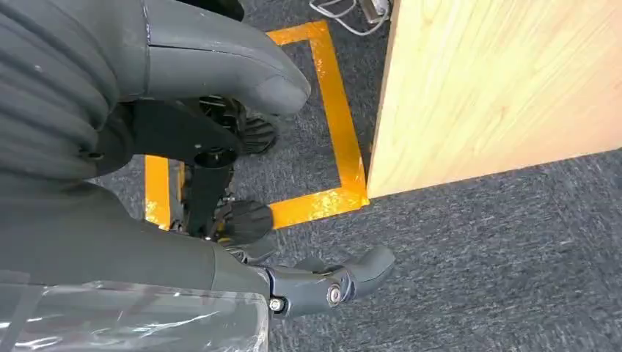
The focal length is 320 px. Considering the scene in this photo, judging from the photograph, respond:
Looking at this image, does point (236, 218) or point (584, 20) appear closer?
point (584, 20)

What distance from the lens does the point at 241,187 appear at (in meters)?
0.81

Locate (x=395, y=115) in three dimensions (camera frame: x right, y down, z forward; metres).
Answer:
(0.117, -0.087, 0.441)

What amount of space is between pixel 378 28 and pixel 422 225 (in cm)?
61.8

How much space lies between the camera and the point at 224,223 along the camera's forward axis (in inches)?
29.99

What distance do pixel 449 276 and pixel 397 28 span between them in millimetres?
590

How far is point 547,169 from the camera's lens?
2.574 ft

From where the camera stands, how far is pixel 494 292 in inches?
27.12

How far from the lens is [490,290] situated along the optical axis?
691mm

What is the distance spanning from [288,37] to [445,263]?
2.533 feet

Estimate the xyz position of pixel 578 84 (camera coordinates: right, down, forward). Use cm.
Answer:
(39.0, -13.7, 45.9)

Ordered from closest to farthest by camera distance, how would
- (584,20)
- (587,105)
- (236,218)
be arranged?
(584,20) → (587,105) → (236,218)

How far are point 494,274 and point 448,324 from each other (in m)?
0.15

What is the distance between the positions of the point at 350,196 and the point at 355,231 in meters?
0.09

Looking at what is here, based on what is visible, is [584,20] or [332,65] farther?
[332,65]

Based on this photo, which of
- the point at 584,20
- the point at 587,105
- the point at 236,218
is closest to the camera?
the point at 584,20

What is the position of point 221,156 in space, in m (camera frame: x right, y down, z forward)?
(-0.115, -0.028, 0.408)

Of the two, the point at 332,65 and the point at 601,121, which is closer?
the point at 601,121

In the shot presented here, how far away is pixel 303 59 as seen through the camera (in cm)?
94.2

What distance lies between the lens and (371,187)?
2.339 ft

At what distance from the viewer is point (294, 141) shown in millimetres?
849

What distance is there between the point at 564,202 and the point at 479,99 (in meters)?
0.51

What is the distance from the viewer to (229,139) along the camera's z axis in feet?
1.20
